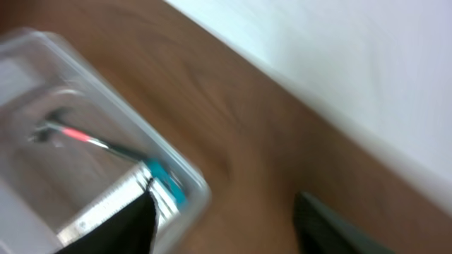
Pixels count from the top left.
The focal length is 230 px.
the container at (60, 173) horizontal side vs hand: left
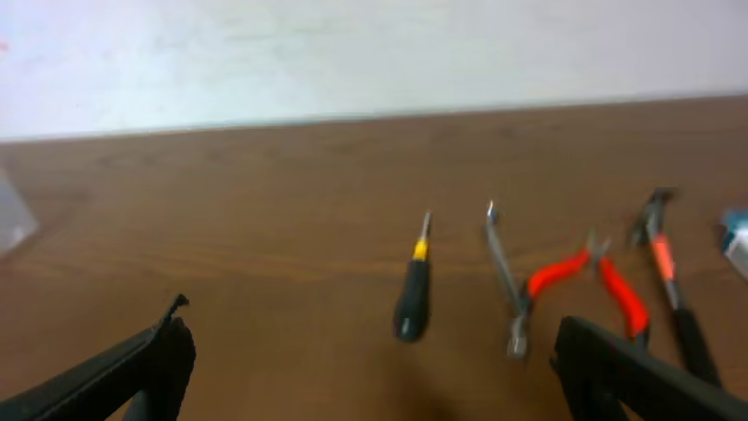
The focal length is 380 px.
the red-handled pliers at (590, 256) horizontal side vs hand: right
